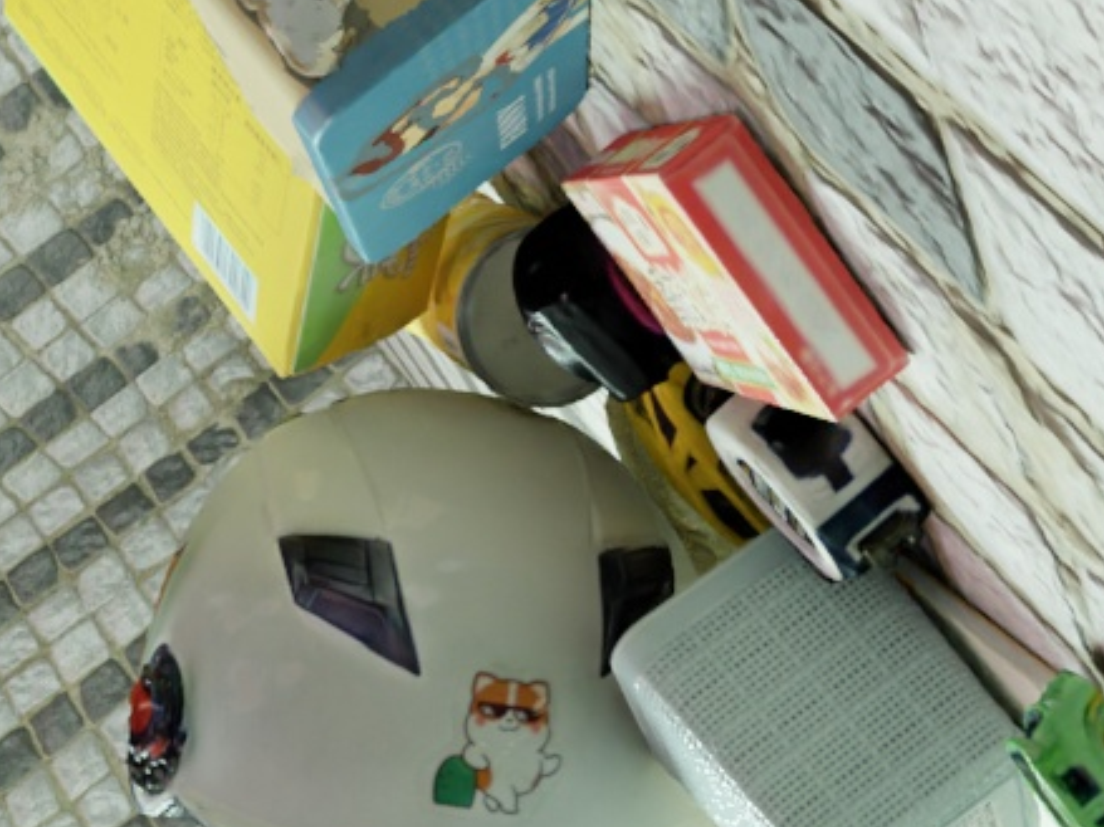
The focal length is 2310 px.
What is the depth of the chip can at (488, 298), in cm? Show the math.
Opposite edges: (476, 195), (548, 409)
True size across the view: about 9.3 cm
Size in the image = sqrt((548 - 476)^2 + (409 - 195)^2) = 226 px
Distance = focal length * true size / size in the image = 2310 * 9.3 / 226 = 95.1 cm
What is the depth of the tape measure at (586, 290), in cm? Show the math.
Opposite edges: (530, 228), (647, 391)
True size across the view: about 6.2 cm
Size in the image = sqrt((647 - 530)^2 + (391 - 228)^2) = 201 px
Distance = focal length * true size / size in the image = 2310 * 6.2 / 201 = 71.3 cm
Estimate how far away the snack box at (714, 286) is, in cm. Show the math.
Opposite edges: (637, 132), (843, 420)
True size across the view: about 9.4 cm
Size in the image = sqrt((843 - 637)^2 + (420 - 132)^2) = 354 px
Distance = focal length * true size / size in the image = 2310 * 9.4 / 354 = 61.3 cm
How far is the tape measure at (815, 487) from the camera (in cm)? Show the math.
Opposite edges: (725, 400), (870, 567)
True size across the view: about 6.6 cm
Size in the image = sqrt((870 - 725)^2 + (567 - 400)^2) = 221 px
Distance = focal length * true size / size in the image = 2310 * 6.6 / 221 = 69.0 cm
